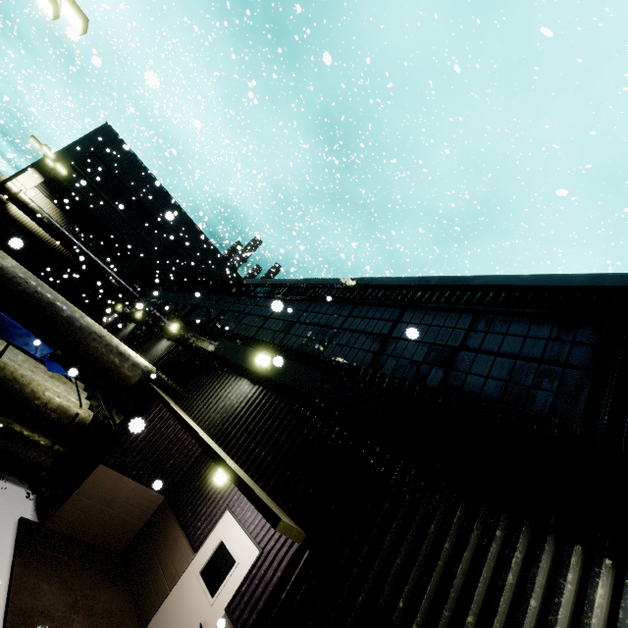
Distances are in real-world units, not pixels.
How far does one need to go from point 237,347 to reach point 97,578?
5515 millimetres

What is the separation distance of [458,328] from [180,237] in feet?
91.5

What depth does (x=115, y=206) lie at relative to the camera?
24.6 metres

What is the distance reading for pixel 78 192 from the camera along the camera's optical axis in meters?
23.1

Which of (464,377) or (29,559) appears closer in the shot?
(464,377)

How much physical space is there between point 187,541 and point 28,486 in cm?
446

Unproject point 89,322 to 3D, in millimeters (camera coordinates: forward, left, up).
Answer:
(8422, 6014, -224)

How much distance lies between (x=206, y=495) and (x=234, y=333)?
402 cm

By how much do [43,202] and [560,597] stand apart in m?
30.1

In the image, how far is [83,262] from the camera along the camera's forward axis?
22562mm

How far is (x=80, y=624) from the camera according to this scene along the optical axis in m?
5.35

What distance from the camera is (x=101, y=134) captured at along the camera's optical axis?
925 inches

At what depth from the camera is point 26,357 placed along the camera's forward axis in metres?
9.91

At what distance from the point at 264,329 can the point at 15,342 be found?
8.51m

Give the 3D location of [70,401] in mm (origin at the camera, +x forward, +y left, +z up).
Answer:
(8914, 6922, -2493)

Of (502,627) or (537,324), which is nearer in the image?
(502,627)

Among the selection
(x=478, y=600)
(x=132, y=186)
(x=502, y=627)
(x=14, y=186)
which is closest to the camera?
(x=502, y=627)

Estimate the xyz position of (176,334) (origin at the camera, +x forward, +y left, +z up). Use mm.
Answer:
(11039, 4847, -707)

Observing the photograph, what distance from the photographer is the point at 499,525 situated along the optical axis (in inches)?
108

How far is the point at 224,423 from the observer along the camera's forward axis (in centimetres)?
593

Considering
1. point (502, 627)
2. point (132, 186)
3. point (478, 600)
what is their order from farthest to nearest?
point (132, 186) > point (478, 600) > point (502, 627)

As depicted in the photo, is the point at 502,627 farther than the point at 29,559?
No

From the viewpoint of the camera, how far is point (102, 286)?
79.6 ft
